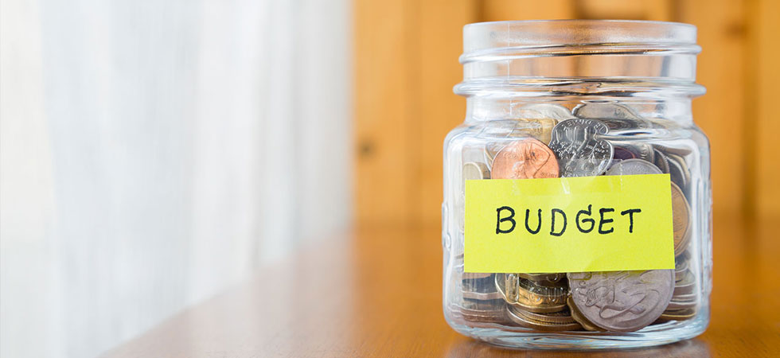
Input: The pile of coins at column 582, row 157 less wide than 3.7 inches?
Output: yes
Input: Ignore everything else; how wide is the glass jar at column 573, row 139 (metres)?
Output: approx. 0.075 metres
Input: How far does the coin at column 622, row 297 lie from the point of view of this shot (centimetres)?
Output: approx. 31.4 centimetres
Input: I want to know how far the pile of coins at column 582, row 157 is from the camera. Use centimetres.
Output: approx. 31.6 centimetres
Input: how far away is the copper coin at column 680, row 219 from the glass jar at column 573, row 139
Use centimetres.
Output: approx. 4.2 centimetres
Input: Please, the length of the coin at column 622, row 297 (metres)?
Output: approx. 0.027 metres
